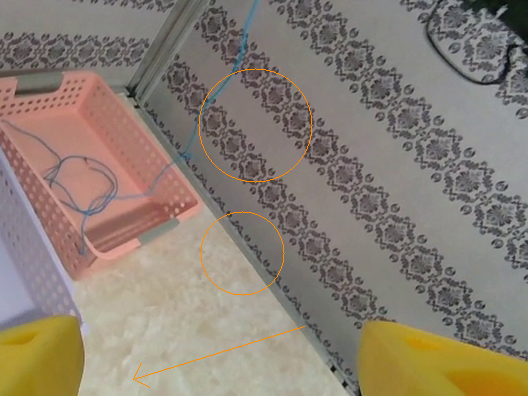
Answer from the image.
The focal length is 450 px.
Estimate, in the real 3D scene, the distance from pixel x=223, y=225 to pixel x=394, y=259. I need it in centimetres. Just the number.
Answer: 30.8
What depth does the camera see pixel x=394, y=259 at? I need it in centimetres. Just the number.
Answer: 73.9
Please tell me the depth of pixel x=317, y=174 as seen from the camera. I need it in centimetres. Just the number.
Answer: 77.4
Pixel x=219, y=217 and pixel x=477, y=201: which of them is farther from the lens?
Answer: pixel x=219, y=217
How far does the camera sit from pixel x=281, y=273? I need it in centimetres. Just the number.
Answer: 85.9
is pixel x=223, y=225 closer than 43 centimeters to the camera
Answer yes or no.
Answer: No.
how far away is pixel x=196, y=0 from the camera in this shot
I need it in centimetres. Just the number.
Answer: 79.1
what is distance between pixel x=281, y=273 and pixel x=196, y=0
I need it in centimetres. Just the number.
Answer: 52.7
